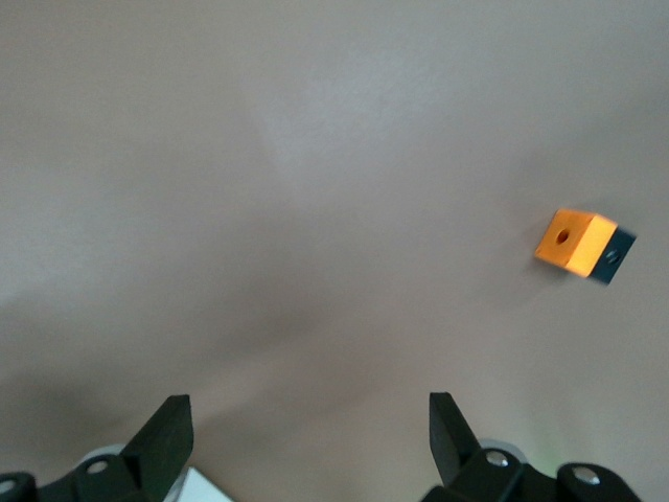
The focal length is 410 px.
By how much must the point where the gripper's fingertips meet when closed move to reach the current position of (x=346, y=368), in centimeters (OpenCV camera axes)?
(2.5, 10.8, 42.0)

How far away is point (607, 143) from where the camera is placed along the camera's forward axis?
1.770 feet

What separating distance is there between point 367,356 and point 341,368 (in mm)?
42

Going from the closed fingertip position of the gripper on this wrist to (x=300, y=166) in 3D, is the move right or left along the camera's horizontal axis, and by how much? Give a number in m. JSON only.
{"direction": "left", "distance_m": 0.036}

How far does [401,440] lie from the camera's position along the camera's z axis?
2.023 feet

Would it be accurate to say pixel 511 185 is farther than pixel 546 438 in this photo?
No

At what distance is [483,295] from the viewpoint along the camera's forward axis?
57.5cm

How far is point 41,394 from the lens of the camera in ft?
1.835

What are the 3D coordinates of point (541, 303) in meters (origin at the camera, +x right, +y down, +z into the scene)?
(0.297, 0.074, 0.584)

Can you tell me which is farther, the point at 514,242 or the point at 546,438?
the point at 546,438

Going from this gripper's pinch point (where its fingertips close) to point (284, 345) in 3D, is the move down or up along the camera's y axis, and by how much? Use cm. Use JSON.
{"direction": "down", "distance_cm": 7.1}

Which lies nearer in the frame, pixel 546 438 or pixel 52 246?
pixel 52 246

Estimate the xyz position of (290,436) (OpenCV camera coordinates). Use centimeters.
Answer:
(-7.0, 27.4, 60.0)

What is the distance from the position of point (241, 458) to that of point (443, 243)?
43.4 cm

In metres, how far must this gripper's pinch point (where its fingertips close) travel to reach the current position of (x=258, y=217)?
0.391

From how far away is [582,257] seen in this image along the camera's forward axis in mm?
492

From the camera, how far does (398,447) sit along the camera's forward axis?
61.8cm

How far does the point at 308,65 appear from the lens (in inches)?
19.45

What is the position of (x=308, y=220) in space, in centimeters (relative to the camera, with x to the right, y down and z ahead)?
(-3.7, -4.3, 53.5)

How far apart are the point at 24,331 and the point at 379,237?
495 millimetres

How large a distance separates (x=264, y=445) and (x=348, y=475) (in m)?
0.140

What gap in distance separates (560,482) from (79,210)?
0.575m

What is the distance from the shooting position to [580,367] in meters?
0.611

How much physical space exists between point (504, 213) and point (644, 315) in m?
0.278

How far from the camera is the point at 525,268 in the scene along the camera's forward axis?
22.43 inches
